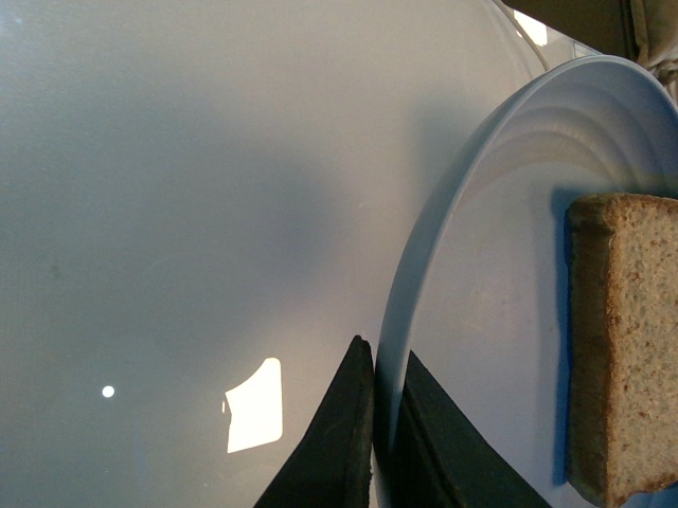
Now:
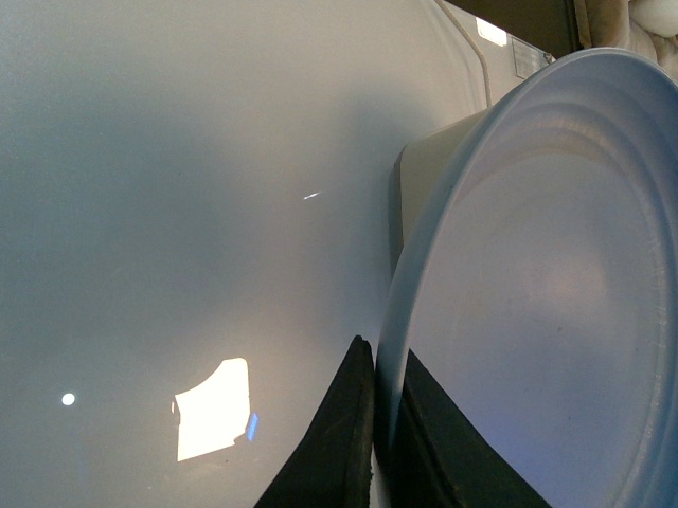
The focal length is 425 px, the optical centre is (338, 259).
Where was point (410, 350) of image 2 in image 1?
on the gripper
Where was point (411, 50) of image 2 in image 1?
[477, 59]
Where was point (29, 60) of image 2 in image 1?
[134, 79]
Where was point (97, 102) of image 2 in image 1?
[192, 116]
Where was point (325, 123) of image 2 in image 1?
[396, 133]
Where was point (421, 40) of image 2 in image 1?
[486, 49]
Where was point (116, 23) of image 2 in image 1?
[207, 41]
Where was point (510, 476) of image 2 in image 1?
on the gripper
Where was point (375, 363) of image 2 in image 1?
on the gripper
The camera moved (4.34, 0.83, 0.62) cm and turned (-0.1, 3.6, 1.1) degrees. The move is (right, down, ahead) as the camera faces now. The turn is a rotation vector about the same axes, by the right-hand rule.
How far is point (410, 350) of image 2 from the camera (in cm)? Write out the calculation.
Same point in image 1: it moves with the camera, so can't triangulate
Depth by eye ≈ 8.8 cm
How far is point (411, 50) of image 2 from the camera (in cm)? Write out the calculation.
Same point in image 1: (477, 59)
Lens distortion: small
With the camera's turn undone = (477, 59) rotated by (0.1, -3.6, -1.1) degrees = (444, 59)
Disparity in x = 444 - 411 = 33 px
Pixels from centre = 444 - 338 = 106 px
Depth = (focal length * move right - pixels from centre * move ahead) / disparity = (425 * 4.34 - 106 * 0.62) / 33 = (1844.5 - 65.72) / 33 = 1778.78 / 33 = 53.9 cm
